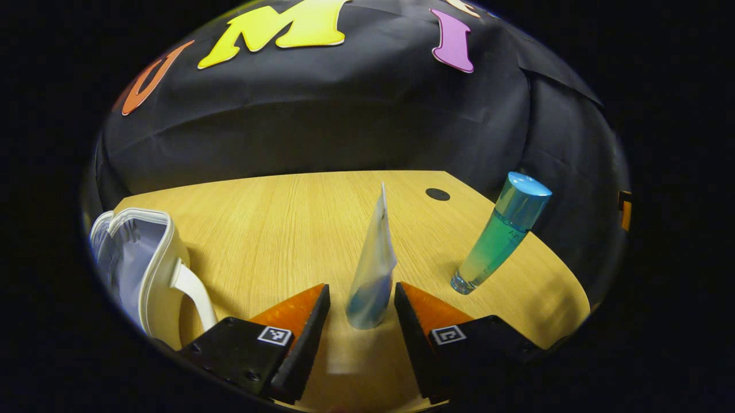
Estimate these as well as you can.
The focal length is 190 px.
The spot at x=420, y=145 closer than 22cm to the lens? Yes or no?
no
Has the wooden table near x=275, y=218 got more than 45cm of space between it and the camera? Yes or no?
no
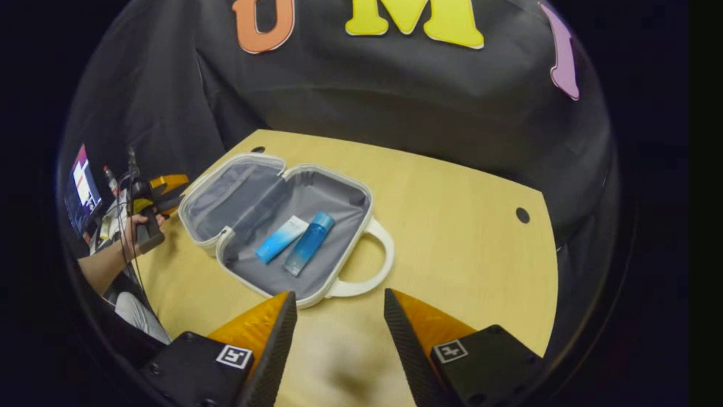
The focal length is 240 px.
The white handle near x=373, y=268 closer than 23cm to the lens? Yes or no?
no
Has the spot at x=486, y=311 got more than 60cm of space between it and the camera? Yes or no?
no
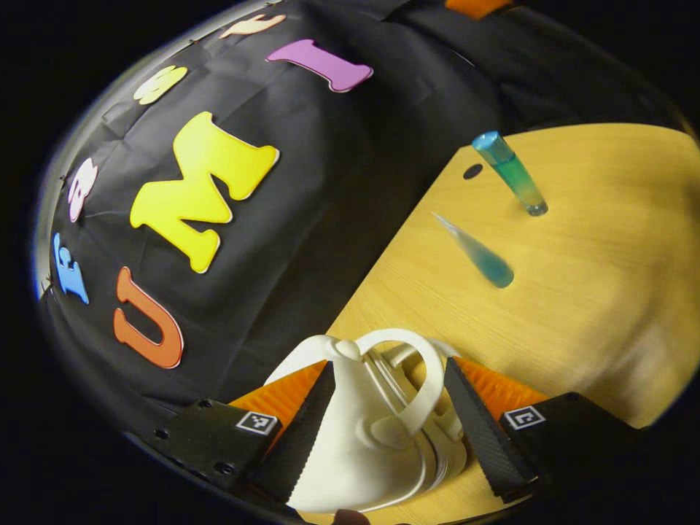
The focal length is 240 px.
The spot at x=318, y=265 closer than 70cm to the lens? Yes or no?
yes
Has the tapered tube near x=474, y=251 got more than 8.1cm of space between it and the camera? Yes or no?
yes
